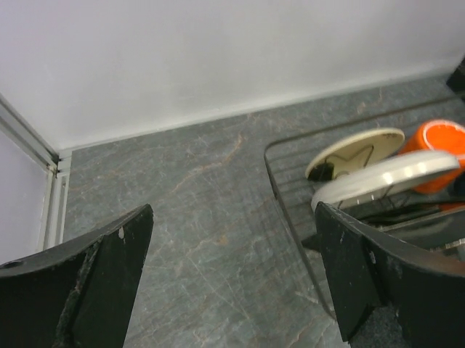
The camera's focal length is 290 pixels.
Question: For a robot that picked up the plate located at (365, 148), which way would it carry it to reach the orange cup, left or right in the frame?
Answer: right

Question: Compared with the dish rack located at (288, 156), is the orange cup further right or left in the photo?
Answer: right

